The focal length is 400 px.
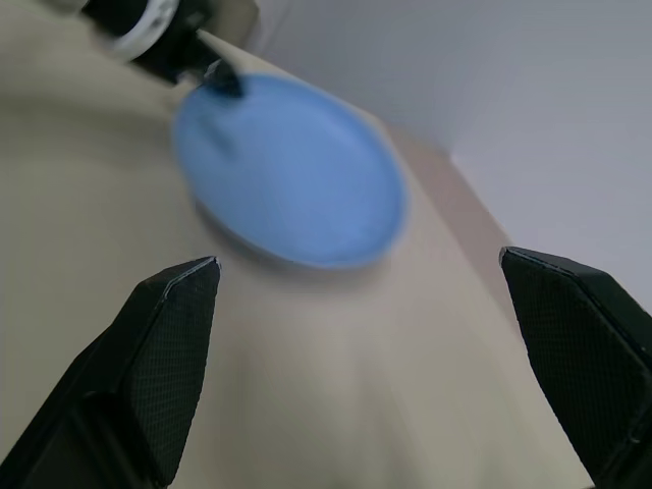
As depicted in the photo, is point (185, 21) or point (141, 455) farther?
point (185, 21)

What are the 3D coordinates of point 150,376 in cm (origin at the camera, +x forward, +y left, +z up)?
(6.3, 2.7, -2.1)

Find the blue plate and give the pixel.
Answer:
[290, 178]

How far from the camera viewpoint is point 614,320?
0.06 m

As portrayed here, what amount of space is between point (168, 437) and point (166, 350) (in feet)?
0.05

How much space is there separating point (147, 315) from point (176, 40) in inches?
9.99

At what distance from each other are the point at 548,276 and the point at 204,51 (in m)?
0.27

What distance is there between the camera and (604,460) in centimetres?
6.5

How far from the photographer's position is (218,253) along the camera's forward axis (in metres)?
0.28

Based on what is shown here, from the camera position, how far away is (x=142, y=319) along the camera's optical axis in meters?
0.07

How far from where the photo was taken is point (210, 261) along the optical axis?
0.10m

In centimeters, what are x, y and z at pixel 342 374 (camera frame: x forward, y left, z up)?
(27.2, -1.5, -8.8)

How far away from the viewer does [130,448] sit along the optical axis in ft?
0.21

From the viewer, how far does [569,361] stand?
0.07 meters

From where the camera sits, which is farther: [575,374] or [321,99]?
[321,99]

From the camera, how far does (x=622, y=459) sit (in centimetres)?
6.2

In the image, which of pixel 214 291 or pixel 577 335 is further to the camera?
pixel 214 291

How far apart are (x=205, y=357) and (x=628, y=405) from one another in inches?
3.11
